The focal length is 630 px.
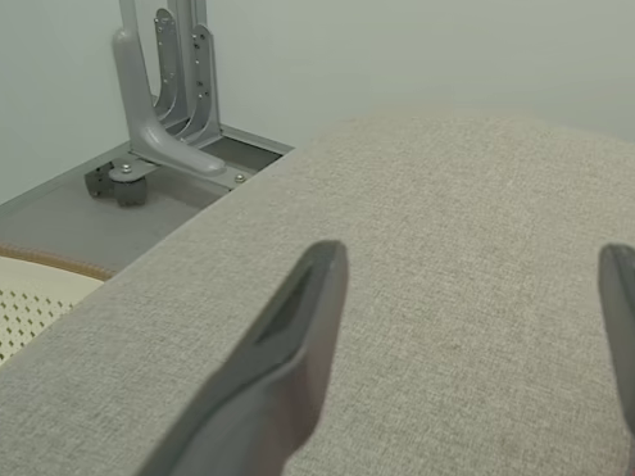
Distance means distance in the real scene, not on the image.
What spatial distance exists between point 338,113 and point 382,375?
743 mm

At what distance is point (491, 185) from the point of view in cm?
39.8

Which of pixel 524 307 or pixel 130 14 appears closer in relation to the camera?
pixel 524 307

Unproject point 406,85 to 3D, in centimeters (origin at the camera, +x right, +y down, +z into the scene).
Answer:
(12.6, -21.9, 88.6)

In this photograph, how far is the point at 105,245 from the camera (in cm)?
95.9

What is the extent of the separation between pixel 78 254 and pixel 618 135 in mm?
746

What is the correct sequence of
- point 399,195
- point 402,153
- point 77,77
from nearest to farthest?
point 399,195
point 402,153
point 77,77

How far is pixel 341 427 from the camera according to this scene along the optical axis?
9.99 inches

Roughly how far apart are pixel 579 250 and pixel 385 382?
0.144 meters

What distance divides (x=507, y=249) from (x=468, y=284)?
40 millimetres

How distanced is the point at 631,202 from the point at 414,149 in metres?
0.156

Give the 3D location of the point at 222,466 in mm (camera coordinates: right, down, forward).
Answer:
(-10, 26, 75)

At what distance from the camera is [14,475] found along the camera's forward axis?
254mm

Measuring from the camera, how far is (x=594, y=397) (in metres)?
0.251

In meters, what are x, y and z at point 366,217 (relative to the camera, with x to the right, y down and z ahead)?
(0.029, -0.013, 0.374)

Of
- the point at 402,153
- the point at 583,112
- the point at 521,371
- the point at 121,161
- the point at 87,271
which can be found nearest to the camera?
the point at 521,371

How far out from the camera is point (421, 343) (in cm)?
28.4

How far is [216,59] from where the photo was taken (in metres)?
1.051

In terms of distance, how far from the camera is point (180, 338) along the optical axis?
30.3cm

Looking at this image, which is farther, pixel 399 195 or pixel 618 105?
pixel 618 105

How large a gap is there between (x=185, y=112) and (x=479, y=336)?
3.000ft

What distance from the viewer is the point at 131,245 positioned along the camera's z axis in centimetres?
96.7

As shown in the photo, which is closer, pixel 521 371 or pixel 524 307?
pixel 521 371
